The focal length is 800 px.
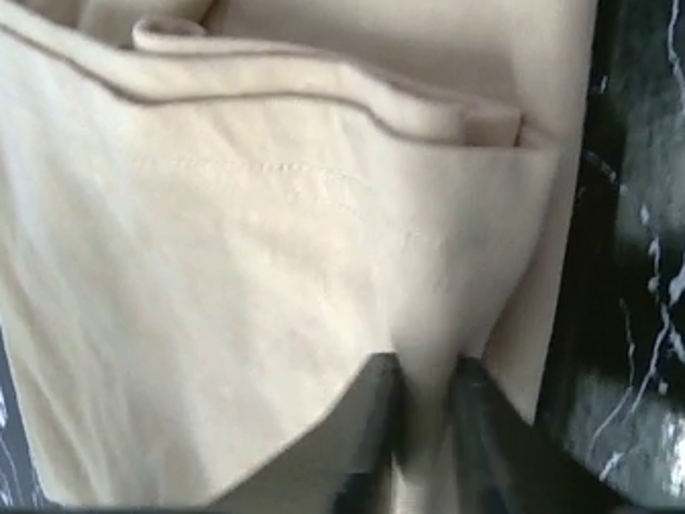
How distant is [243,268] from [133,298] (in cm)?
6.3

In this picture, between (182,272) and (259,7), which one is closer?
(259,7)

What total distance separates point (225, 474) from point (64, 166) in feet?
0.343

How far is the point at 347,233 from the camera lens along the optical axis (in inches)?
6.50

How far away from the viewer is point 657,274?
0.131m

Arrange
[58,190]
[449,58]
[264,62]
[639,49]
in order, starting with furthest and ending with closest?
[58,190], [264,62], [449,58], [639,49]

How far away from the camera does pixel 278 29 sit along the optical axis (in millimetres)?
177

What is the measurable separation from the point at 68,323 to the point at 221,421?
0.283 ft

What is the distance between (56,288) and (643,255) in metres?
0.217

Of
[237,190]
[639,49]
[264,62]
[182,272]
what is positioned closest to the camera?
[639,49]

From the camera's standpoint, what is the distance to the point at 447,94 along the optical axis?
141mm

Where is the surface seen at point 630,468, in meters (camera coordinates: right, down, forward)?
(0.054, 0.040, 0.145)

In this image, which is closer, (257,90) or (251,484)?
(251,484)

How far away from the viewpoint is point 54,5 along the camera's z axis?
23.3cm

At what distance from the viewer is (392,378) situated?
0.134 m

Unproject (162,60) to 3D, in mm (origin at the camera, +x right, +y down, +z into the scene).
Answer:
(-41, -46, 192)

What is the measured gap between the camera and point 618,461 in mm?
146

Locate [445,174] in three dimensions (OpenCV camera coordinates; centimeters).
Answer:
(1.7, -1.4, 13.2)

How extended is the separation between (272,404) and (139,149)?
0.243 ft

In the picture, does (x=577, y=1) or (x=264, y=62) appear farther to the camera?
(x=264, y=62)

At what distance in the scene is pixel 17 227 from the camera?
0.967 feet

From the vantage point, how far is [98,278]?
0.858 feet

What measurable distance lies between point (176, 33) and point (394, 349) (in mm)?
96
